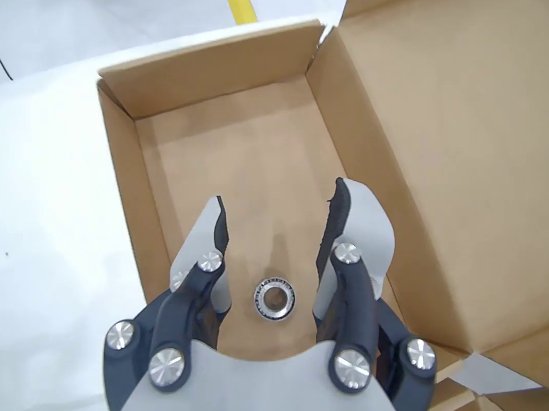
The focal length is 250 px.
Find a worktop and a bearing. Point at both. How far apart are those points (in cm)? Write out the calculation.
Worktop: pixel (26, 168), depth ≈ 24.4 cm
Bearing: pixel (274, 300), depth ≈ 22.3 cm
Difference in the image plane ≈ 28.7 cm
Depth difference = 24.4 - 22.3 = 2.1 cm
Total distance = √(difference in the image plane² + depth difference²) = √(28.7² + 2.1²) = 28.8 cm
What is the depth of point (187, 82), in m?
0.23
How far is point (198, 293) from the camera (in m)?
0.08
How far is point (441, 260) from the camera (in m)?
0.18
